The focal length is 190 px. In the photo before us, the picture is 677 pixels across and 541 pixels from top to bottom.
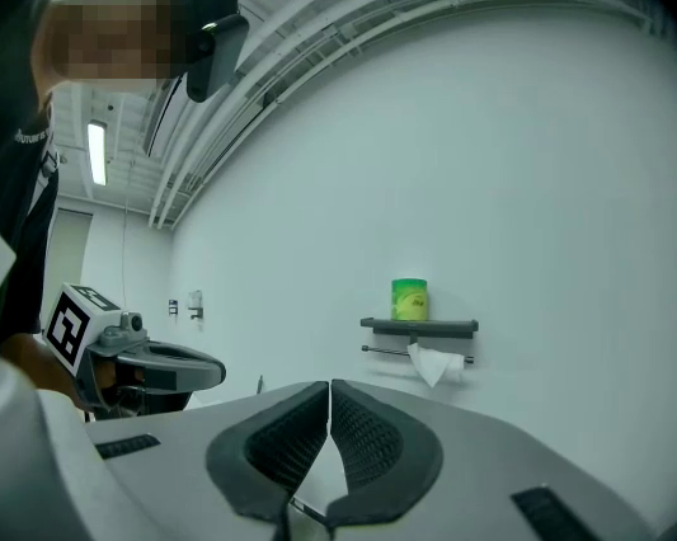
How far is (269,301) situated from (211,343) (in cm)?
88.5

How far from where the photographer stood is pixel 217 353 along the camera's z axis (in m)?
1.203

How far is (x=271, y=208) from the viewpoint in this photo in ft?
3.373

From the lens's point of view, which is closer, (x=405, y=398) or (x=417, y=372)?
(x=405, y=398)

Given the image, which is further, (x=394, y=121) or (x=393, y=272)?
(x=394, y=121)

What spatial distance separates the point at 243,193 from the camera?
129.2cm

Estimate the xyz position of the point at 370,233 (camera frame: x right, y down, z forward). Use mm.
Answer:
(109, -129, 653)

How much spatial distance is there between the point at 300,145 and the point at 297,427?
1218mm

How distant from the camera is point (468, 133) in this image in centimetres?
49.9

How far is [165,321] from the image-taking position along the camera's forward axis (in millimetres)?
2683

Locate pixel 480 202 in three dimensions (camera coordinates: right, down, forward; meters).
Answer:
(0.403, -0.198, 0.467)

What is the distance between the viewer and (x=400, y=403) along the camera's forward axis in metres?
0.075

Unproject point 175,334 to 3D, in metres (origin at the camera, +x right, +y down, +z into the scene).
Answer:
(-2.310, 0.877, 2.115)

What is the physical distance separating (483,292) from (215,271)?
1.672m

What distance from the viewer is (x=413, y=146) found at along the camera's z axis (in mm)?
605

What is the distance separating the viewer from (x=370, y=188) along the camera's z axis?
67.9cm

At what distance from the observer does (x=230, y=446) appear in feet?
0.126

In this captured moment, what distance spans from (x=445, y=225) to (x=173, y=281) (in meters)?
3.571

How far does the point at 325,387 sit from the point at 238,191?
1638 mm

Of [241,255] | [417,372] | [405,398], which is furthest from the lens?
[241,255]

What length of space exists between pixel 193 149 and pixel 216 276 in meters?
1.276

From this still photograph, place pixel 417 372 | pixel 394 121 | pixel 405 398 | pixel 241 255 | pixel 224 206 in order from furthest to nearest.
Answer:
pixel 224 206, pixel 241 255, pixel 394 121, pixel 417 372, pixel 405 398

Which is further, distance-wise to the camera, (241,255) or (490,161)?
(241,255)
